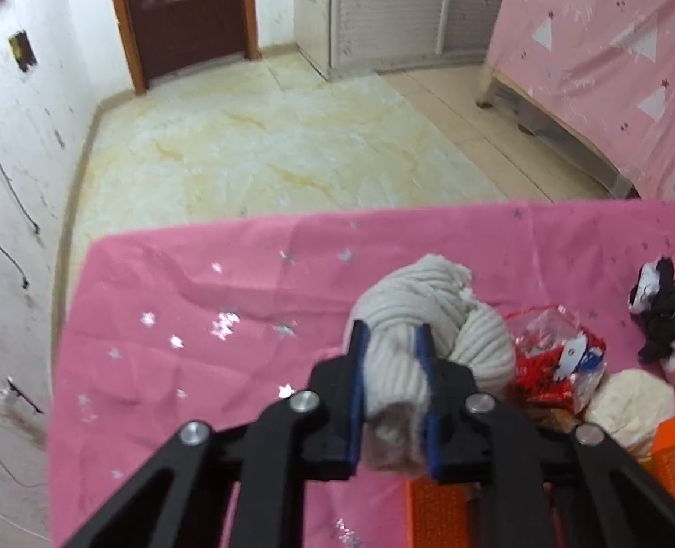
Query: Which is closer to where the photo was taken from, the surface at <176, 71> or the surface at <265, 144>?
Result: The surface at <265, 144>
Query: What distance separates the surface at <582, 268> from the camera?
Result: Roughly 0.22 m
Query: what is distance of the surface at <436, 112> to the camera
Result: Roughly 1.68 m
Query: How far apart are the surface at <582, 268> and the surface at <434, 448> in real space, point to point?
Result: Roughly 0.22 m
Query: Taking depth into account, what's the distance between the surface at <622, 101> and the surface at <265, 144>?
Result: Roughly 1.56 m
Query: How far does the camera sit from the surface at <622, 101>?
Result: Roughly 0.95 m
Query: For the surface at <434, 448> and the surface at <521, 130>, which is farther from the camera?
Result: The surface at <521, 130>
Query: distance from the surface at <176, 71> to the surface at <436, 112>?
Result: Roughly 1.75 m
